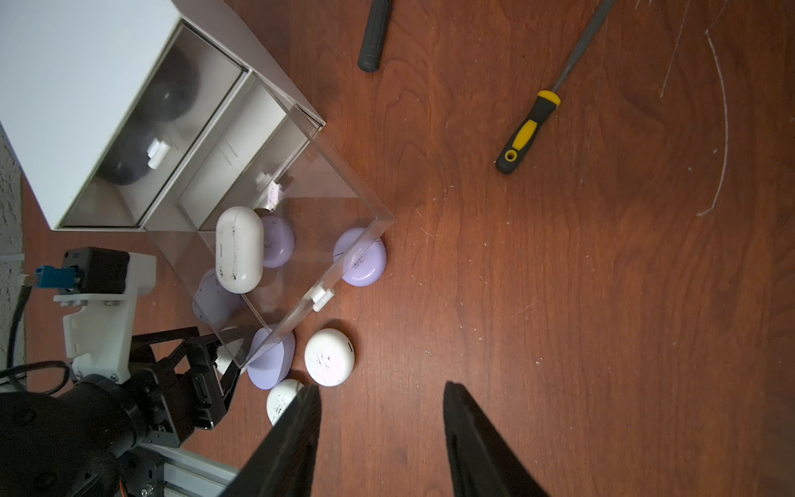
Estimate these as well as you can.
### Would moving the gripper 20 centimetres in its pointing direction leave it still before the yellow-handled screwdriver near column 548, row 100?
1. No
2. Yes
1. No

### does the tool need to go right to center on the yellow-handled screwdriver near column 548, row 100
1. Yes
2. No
1. Yes

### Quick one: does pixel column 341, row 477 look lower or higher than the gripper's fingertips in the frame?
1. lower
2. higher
1. lower

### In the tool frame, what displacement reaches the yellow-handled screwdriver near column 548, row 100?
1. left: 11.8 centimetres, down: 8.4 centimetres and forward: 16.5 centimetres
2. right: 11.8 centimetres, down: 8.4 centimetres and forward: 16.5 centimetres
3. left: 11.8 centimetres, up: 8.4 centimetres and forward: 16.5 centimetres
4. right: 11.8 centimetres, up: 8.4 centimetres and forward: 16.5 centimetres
4. right: 11.8 centimetres, up: 8.4 centimetres and forward: 16.5 centimetres

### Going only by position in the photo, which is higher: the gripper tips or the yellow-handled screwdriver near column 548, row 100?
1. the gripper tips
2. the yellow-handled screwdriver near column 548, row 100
2. the yellow-handled screwdriver near column 548, row 100

